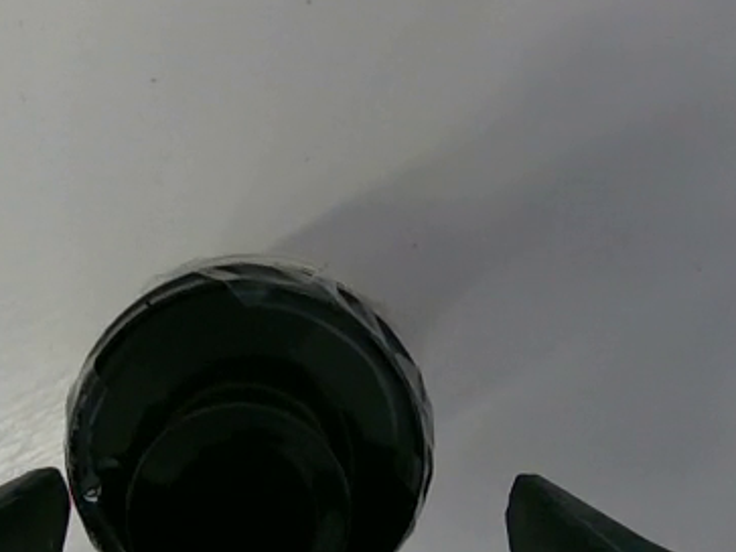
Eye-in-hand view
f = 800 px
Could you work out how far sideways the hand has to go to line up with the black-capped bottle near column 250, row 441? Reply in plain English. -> Laterally, the black-capped bottle near column 250, row 441 lies away from the gripper tips by 3 millimeters left.
